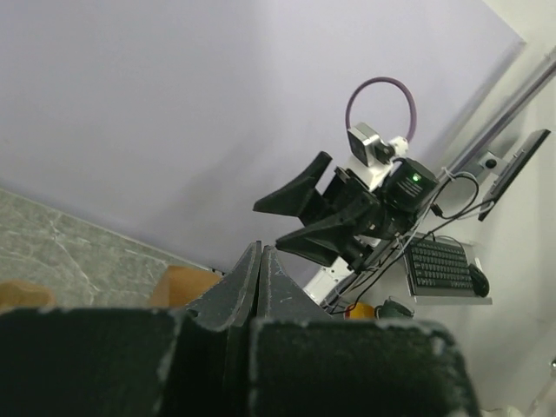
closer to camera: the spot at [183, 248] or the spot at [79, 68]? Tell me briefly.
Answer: Should be the spot at [79, 68].
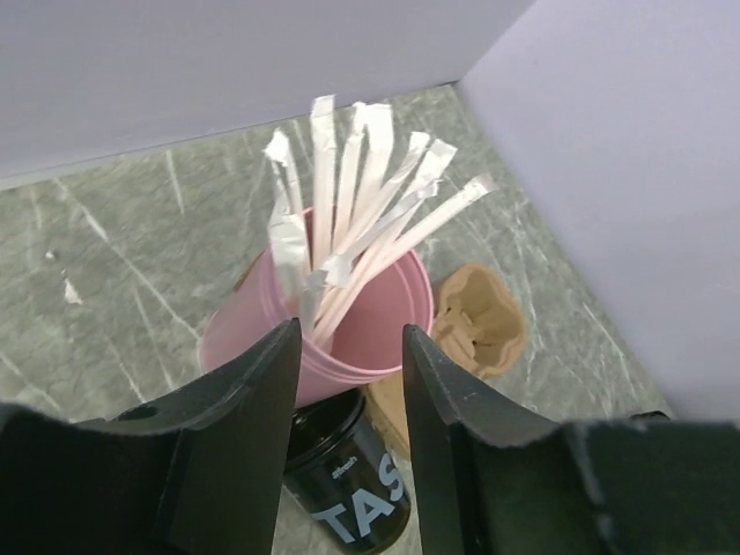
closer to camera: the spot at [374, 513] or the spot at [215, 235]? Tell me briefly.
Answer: Should be the spot at [374, 513].
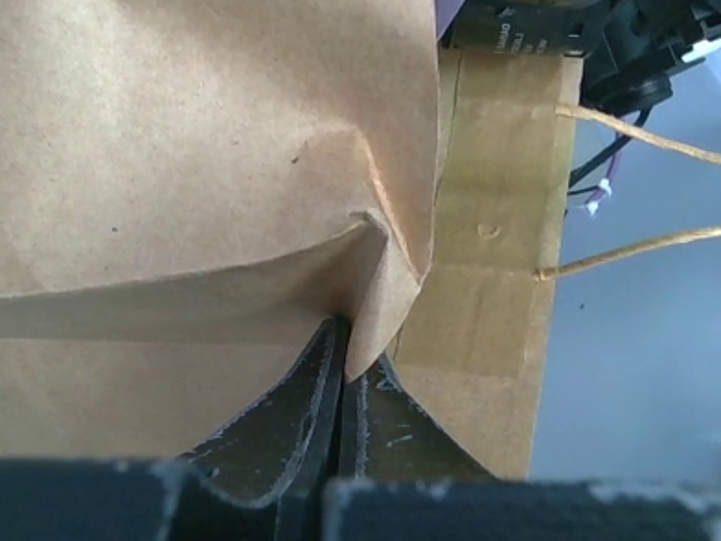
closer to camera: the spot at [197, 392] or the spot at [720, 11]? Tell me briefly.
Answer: Should be the spot at [197, 392].
